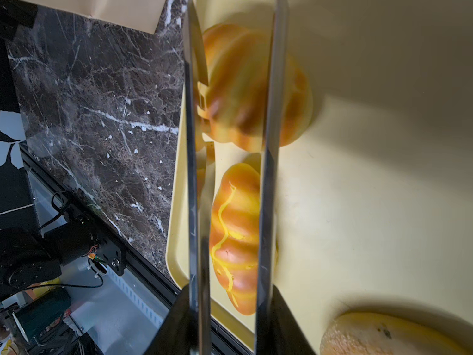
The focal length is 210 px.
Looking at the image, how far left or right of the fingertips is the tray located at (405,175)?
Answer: 10.3 centimetres right
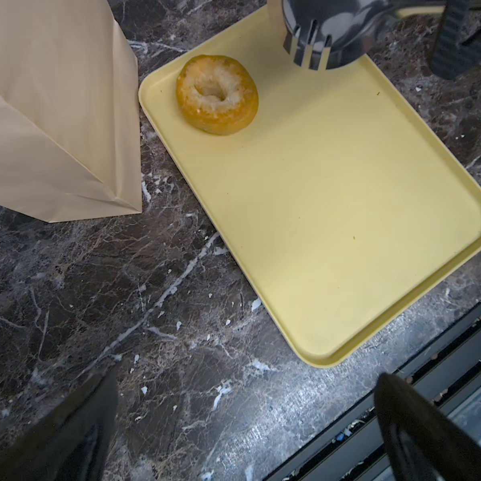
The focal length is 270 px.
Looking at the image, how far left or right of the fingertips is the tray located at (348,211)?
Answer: 12.0 centimetres right
